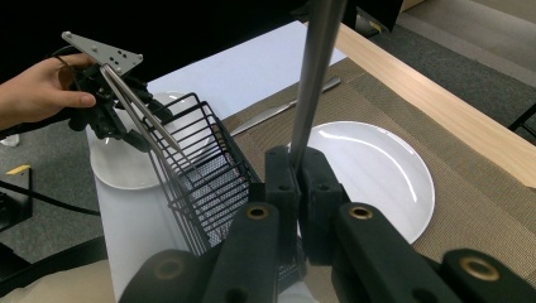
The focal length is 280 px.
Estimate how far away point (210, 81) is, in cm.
54.5
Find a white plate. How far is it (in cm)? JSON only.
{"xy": [381, 169], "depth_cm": 37.5}
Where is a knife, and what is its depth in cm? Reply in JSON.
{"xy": [264, 115], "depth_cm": 46.7}
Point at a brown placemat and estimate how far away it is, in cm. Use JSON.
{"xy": [483, 221], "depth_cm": 32.6}
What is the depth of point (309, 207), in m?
0.082
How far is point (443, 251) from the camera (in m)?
0.313
